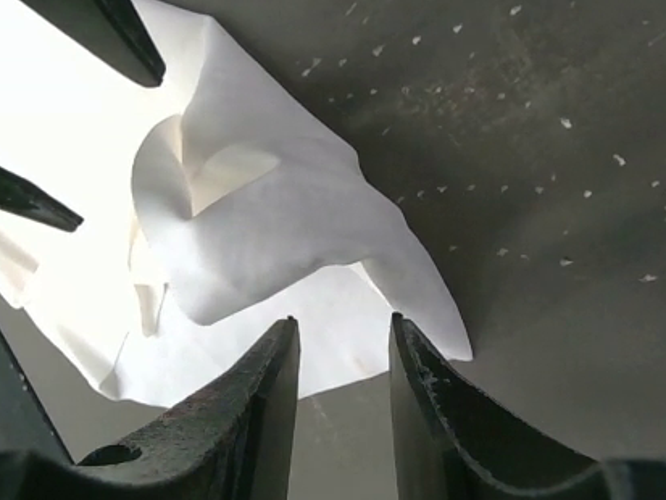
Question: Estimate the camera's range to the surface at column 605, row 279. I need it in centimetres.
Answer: approximately 16.1 centimetres

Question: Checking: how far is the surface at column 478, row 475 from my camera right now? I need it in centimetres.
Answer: approximately 6.3 centimetres

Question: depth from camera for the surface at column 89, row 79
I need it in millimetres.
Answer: approximately 231 millimetres

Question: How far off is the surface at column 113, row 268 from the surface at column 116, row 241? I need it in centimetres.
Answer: approximately 1.3 centimetres

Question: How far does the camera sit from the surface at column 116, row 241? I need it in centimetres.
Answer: approximately 24.8 centimetres

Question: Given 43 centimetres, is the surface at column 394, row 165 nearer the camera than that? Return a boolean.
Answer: true

